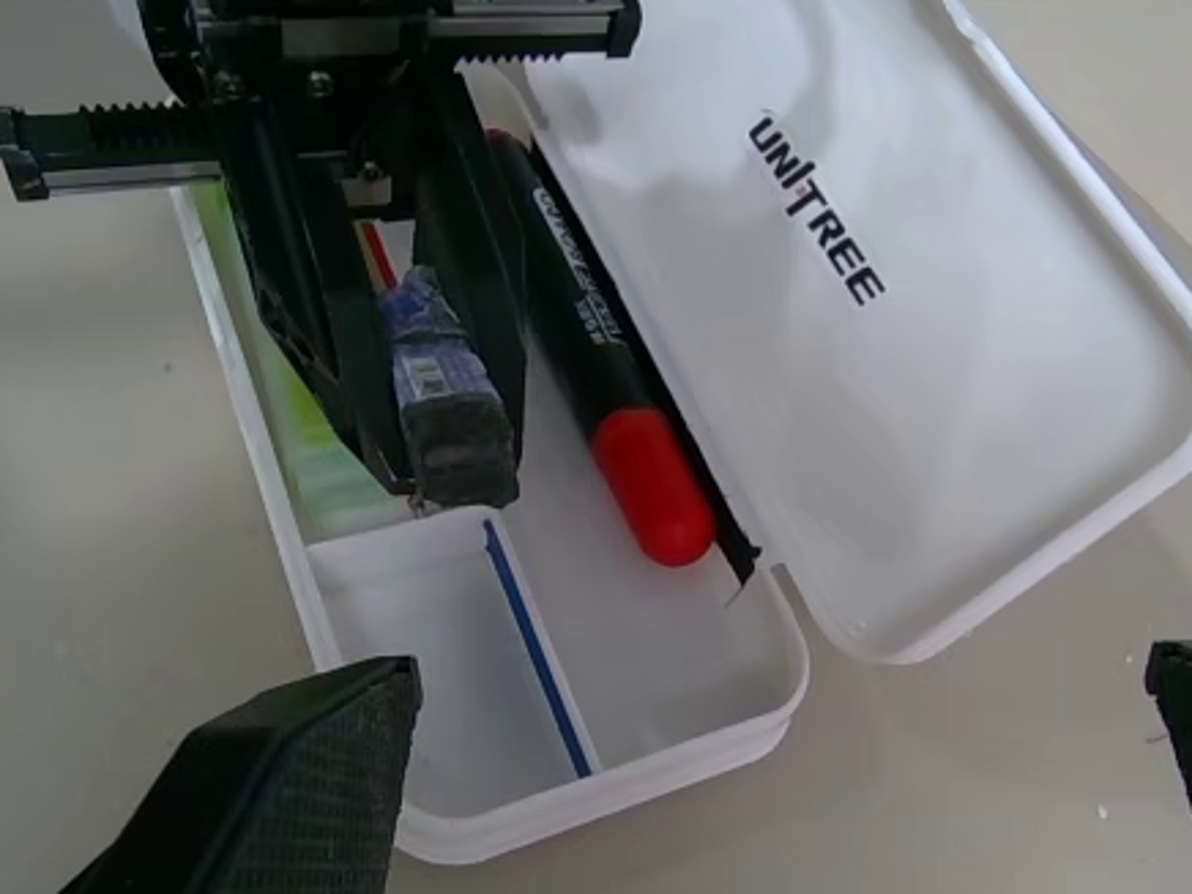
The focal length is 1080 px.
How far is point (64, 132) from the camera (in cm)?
18.3
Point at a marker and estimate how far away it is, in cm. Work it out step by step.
Pixel: (635, 444)
Opposite edges: (554, 365), (621, 334)
Span in the image = sqrt((621 - 554)^2 + (365 - 334)^2) = 74 px
Real span: about 1.8 cm
Depth = focal length * real span / span in the image = 1080 * 1.8 / 74 = 26.3 cm
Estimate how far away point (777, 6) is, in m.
0.233
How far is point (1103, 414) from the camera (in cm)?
18.3
